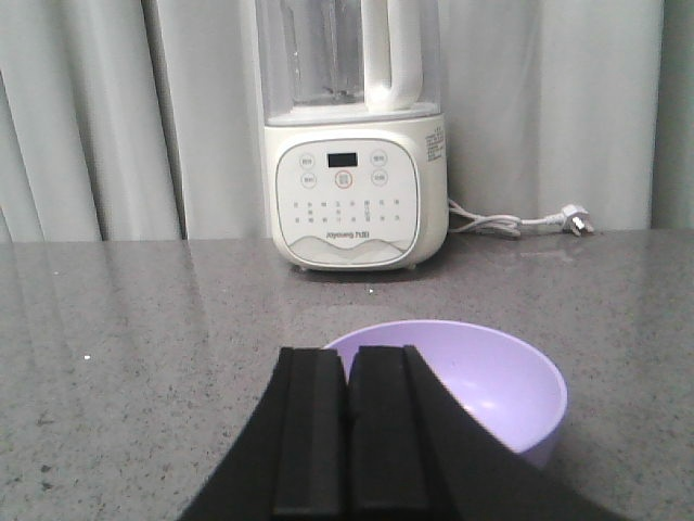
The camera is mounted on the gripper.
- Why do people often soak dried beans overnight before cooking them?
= Soaking softens the beans so they cook faster and more evenly.
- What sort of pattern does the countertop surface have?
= It is speckled, with small light and dark flecks on a grey-brown background.
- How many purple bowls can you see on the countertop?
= There is one purple bowl.
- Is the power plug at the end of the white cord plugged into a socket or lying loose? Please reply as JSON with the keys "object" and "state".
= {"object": "power plug", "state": "lying loose"}
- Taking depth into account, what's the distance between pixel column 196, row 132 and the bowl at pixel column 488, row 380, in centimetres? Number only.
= 56.9
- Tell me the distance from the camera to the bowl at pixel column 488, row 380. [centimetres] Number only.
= 31.2
